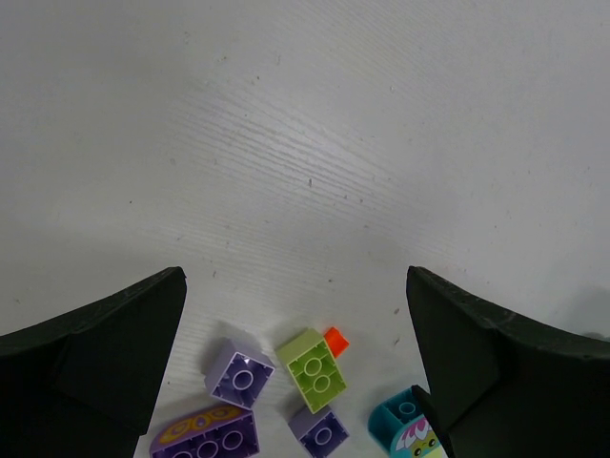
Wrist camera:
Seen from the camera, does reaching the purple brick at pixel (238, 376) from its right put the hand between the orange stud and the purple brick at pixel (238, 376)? yes
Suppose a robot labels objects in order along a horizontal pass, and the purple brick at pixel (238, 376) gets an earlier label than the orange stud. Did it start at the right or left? left
